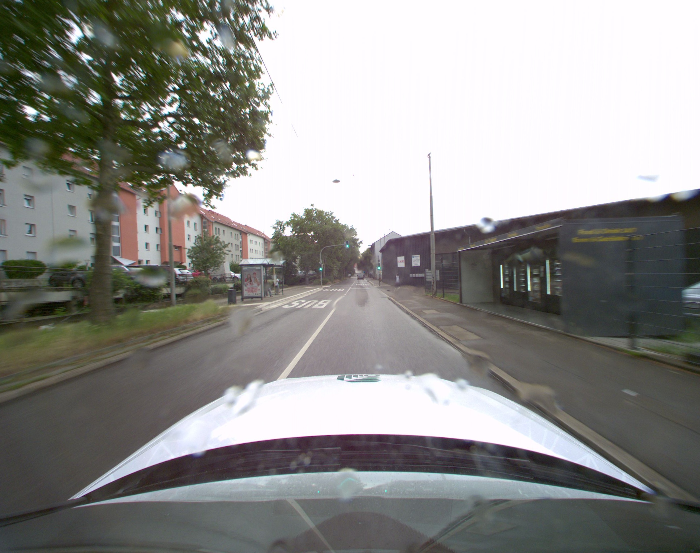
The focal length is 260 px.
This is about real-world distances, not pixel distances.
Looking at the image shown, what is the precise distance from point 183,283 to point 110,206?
56.5 ft

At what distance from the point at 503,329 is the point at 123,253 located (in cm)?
4421

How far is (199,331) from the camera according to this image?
7.32 meters

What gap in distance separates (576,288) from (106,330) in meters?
10.5

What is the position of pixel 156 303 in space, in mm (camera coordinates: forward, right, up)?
(16782, -12702, -1788)

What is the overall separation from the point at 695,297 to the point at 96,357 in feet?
43.5

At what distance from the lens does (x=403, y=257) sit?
30.4 meters

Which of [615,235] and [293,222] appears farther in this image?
[293,222]

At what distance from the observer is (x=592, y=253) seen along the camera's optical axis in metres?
5.71

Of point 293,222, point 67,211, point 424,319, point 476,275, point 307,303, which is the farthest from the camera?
point 293,222

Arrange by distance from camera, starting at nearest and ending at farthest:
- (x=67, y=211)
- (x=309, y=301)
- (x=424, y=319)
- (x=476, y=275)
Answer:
(x=424, y=319)
(x=476, y=275)
(x=309, y=301)
(x=67, y=211)

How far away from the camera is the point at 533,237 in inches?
335

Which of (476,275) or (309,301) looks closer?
(476,275)

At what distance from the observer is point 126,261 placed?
34.4 m

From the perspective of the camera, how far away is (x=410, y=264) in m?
29.7

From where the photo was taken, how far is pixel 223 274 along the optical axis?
2561 centimetres

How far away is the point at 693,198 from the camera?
1530 centimetres

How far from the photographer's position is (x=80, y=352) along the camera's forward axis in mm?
4840

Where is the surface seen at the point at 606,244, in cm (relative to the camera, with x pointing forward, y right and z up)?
(572, 550, 65)

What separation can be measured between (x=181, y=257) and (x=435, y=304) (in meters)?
48.9

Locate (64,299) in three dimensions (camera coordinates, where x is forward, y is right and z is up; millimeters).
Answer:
(11452, -12699, -1074)

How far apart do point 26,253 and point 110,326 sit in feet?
103

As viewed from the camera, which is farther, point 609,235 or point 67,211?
point 67,211
